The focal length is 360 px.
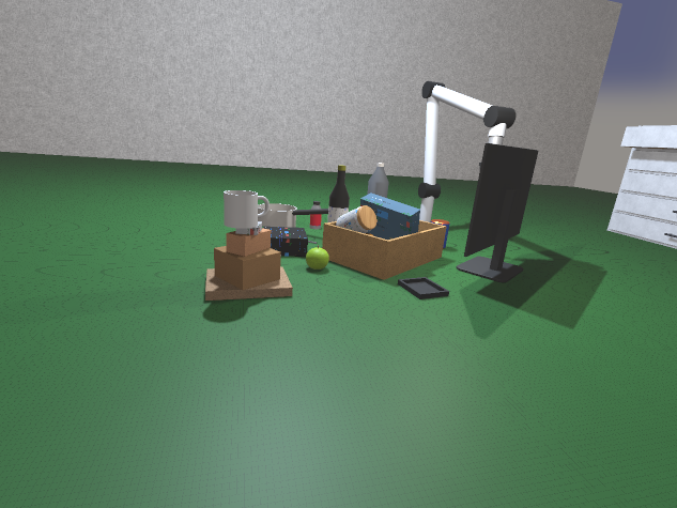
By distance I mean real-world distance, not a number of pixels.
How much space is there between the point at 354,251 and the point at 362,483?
2.525 feet

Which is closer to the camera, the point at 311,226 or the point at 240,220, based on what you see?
the point at 240,220

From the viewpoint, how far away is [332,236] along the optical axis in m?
1.20

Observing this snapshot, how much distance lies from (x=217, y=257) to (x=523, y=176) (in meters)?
1.06

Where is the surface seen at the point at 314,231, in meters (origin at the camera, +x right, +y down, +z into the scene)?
(-0.104, -0.098, 1.598)

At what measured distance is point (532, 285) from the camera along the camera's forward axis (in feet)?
3.79

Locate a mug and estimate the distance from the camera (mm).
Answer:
[242, 209], 850 mm

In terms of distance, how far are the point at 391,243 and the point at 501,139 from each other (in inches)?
25.96

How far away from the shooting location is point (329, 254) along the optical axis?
122.2 cm

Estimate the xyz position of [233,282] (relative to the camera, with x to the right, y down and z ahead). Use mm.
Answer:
(-258, 71, 897)

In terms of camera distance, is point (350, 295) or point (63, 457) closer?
point (63, 457)

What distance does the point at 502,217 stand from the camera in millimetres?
1192

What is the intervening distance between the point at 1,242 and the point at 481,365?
1.42 metres

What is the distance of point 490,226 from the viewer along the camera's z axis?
3.764 feet

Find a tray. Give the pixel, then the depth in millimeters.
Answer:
(422,288), 1045 millimeters

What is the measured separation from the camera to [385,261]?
1077mm

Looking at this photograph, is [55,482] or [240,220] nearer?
[55,482]

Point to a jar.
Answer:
[358,219]

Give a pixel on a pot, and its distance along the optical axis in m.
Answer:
(285,216), 1.504 m

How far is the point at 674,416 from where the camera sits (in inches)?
23.50

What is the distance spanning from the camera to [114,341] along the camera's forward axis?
2.204 feet
